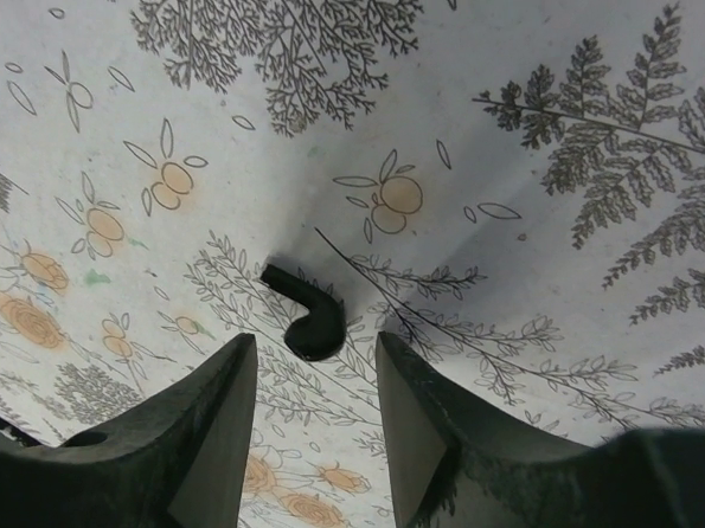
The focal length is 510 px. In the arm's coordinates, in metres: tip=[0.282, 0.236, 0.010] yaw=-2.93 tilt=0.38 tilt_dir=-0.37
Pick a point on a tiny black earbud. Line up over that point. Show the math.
Tiny black earbud: at (315, 333)
Where the gripper would land: (316, 343)
Offset right in the picture ≈ 0.000 m
Offset up in the picture ≈ 0.006 m
Picture right, in the arm's axes = (cos(yaw), sin(yaw)) = (cos(-2.93), sin(-2.93)) = (-0.978, -0.210)
Picture up, in the arm's axes = (-sin(yaw), cos(yaw)) = (0.210, -0.978)
Move = offset right × picture right + offset up × picture up = 0.000 × (-0.978, -0.210) + 0.006 × (0.210, -0.978) = (0.001, -0.006) m
Goal = tip + move = (0.282, 0.236) + (0.001, -0.006) = (0.283, 0.230) m
Distance to move = √(0.001² + (-0.006)²) = 0.006 m
Lined up to begin with (within 0.02 m)? 0.006 < 0.02, so yes
